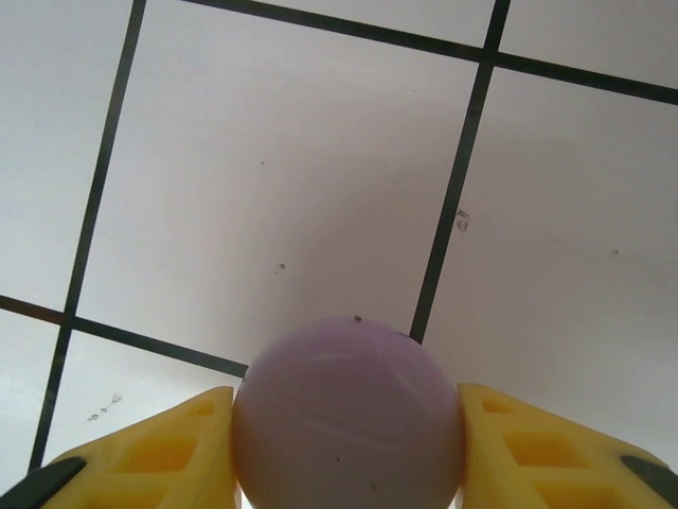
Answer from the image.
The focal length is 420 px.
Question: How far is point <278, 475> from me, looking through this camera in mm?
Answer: The estimated depth of point <278, 475> from the camera is 77 mm.

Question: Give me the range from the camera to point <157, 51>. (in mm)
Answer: Seen from the camera, point <157, 51> lies at a depth of 119 mm.

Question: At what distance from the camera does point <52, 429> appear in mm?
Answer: The distance from the camera to point <52, 429> is 125 mm.

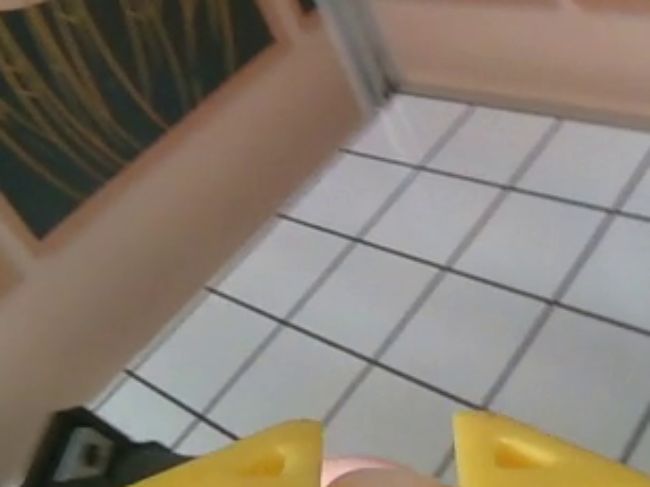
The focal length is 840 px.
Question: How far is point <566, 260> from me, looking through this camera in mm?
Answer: The estimated depth of point <566, 260> from the camera is 640 mm.

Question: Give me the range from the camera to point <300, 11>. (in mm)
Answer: Seen from the camera, point <300, 11> lies at a depth of 867 mm.

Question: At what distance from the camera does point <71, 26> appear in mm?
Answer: The distance from the camera to point <71, 26> is 701 mm.

